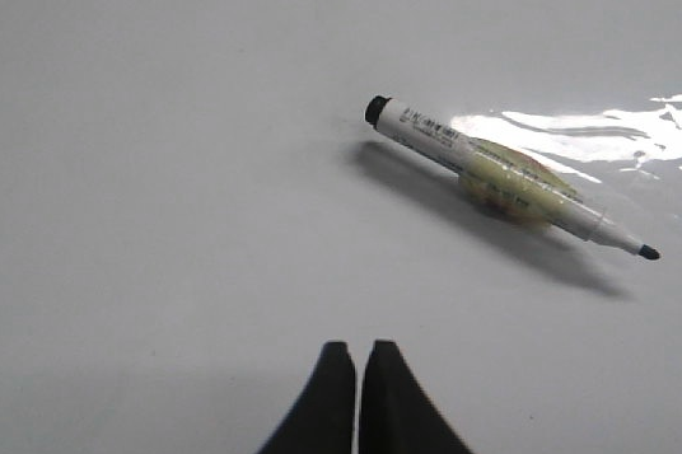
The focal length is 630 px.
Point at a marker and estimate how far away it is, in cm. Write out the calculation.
Position in the image: (499, 174)
Opposite edges: (364, 114), (661, 254)
Size in the image = √((661 - 364)² + (254 - 114)²) = 328 px
Physical size ≈ 13.2 cm
Depth = focal length × physical size / size in the image = 630 × 13.2 / 328 = 25.4 cm
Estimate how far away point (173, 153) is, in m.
0.287
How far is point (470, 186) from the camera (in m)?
0.266
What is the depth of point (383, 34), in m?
0.312
